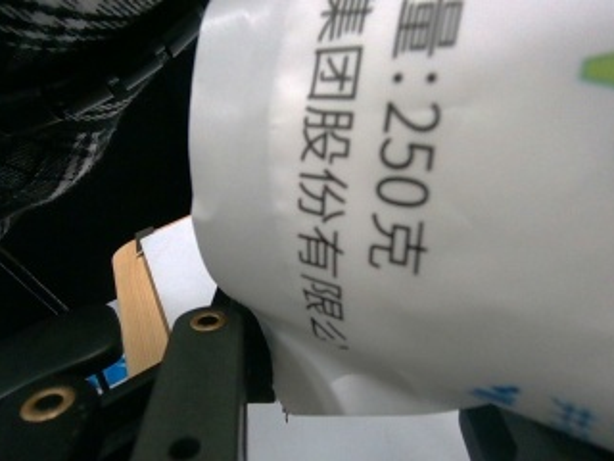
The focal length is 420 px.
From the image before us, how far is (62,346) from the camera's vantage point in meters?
0.367

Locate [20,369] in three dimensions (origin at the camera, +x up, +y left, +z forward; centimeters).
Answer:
(-12.0, 24.8, 35.2)

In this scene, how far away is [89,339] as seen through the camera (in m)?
0.370

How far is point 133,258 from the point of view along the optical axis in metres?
0.420

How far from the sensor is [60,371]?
34.6cm

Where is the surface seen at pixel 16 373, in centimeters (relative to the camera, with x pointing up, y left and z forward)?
(-12.3, 24.9, 34.9)

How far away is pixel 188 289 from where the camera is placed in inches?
12.91

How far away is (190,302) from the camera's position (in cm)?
31.5

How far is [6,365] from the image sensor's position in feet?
1.179

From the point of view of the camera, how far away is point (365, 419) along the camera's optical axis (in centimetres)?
19.7

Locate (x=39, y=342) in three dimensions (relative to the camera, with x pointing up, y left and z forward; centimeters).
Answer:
(-10.4, 24.8, 37.7)

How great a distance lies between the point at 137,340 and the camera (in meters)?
0.319
